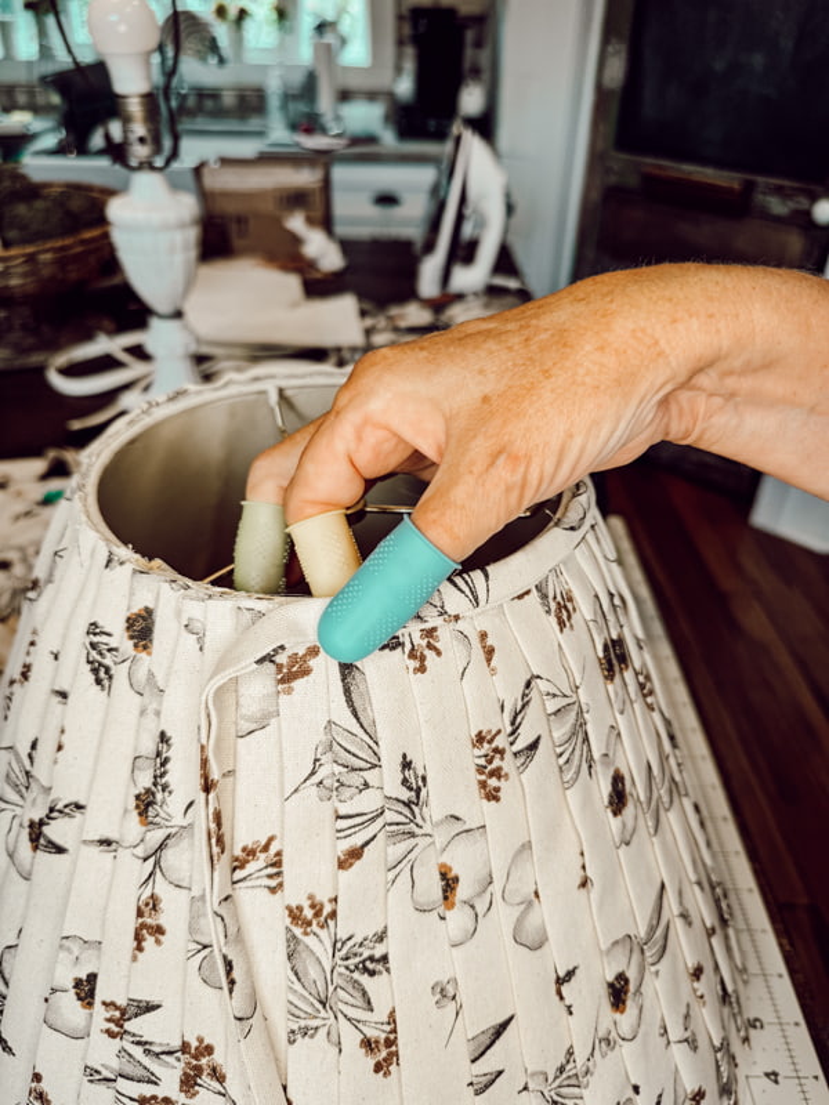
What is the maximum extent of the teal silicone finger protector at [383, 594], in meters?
Maybe 0.047 meters.
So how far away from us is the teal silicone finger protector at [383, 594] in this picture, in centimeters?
36.2 centimeters from the camera.
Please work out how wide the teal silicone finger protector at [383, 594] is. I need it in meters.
Probably around 0.022 meters.
